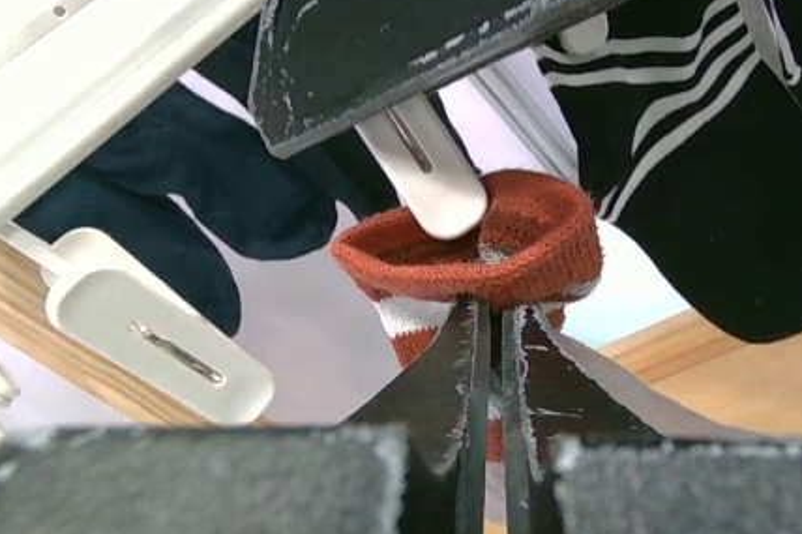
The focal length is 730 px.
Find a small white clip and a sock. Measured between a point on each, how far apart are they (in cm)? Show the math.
Small white clip: at (435, 182), depth ≈ 15.0 cm
Sock: at (531, 250), depth ≈ 13.5 cm
Gap in the image plane ≈ 2.3 cm
Depth gap = 15.0 − 13.5 = 1.5 cm
Distance = √(gap in the image plane² + depth gap²) = √(2.3² + 1.5²) = 2.7 cm
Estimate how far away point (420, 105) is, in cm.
14.7
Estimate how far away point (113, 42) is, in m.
0.136
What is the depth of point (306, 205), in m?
0.511
